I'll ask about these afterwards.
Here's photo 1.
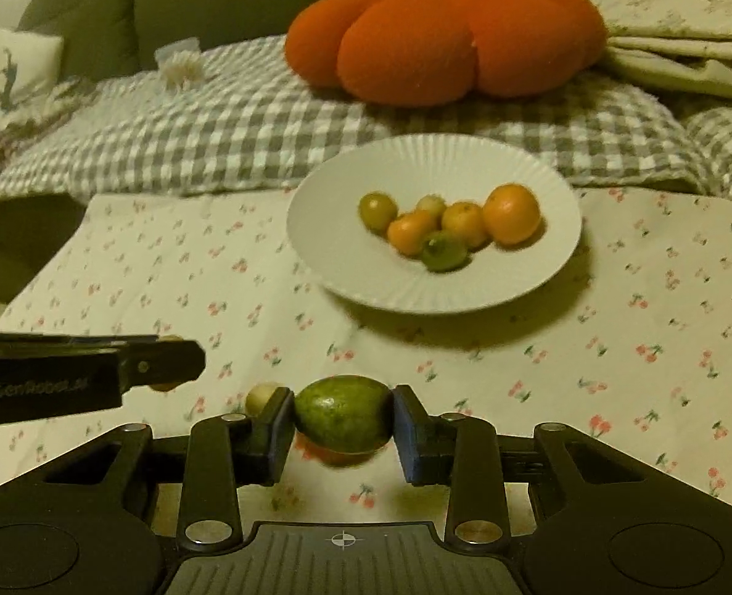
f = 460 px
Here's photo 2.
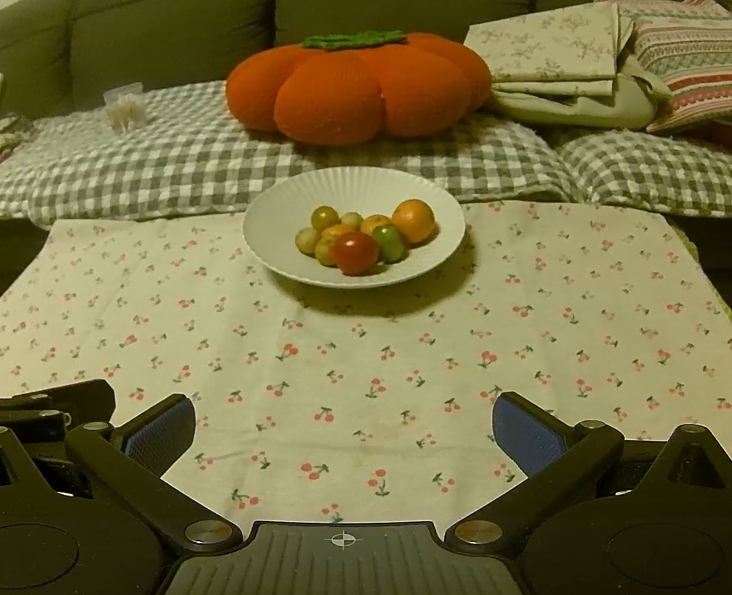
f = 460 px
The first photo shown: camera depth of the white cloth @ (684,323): 24.7cm
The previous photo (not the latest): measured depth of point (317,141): 41.7cm
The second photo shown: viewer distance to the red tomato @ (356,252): 37.5cm
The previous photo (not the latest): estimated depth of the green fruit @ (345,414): 12.2cm
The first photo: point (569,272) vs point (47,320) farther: Point (47,320)
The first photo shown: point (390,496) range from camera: 20.9cm
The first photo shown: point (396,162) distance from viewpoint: 38.0cm
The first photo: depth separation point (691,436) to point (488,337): 8.0cm
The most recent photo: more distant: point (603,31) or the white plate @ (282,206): Point (603,31)
